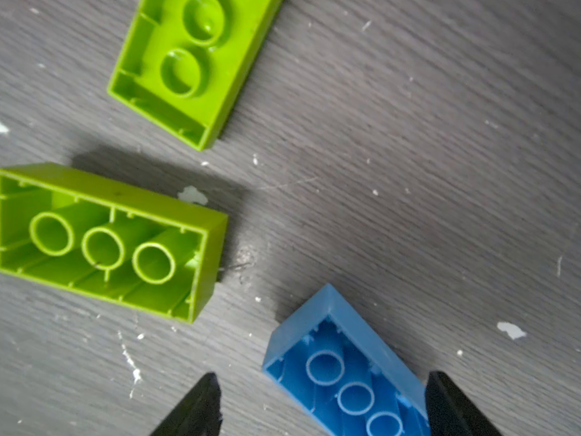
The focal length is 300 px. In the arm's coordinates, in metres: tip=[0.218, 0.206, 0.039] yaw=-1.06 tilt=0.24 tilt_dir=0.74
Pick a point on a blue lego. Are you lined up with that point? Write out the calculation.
Blue lego: at (336, 368)
Going straight down, the gripper lands at: (323, 369)
Error right in the image ≈ 0.004 m
Error up in the image ≈ -0.001 m
Image right, in the arm's axes = (cos(yaw), sin(yaw)) = (cos(-1.06), sin(-1.06)) = (0.489, -0.872)
Image up, in the arm's axes = (-sin(yaw), cos(yaw)) = (0.872, 0.489)
Move = error right * image right + error up * image up = 0.004 * (0.489, -0.872) + (-0.001) * (0.872, 0.489) = (0.001, -0.004) m
New position = tip + move = (0.218, 0.206) + (0.001, -0.004) = (0.219, 0.202) m
Distance to move = sqrt(0.001^2 + (-0.004)^2) = 0.004 m
Lined up (within 0.02 m)? 0.004 < 0.02, so yes
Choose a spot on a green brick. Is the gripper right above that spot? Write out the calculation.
Green brick: at (93, 237)
Going straight down, the gripper lands at: (323, 369)
Error right in the image ≈ -0.072 m
Error up in the image ≈ 0.044 m
Image right, in the arm's axes = (cos(yaw), sin(yaw)) = (cos(-1.06), sin(-1.06)) = (0.489, -0.872)
Image up, in the arm's axes = (-sin(yaw), cos(yaw)) = (0.872, 0.489)
Move = error right * image right + error up * image up = -0.072 * (0.489, -0.872) + 0.044 * (0.872, 0.489) = (0.003, 0.084) m
New position = tip + move = (0.218, 0.206) + (0.003, 0.084) = (0.221, 0.290) m
Distance to move = sqrt(0.003^2 + 0.084^2) = 0.084 m
Lined up (within 0.02 m)? 0.084 >= 0.02, so no
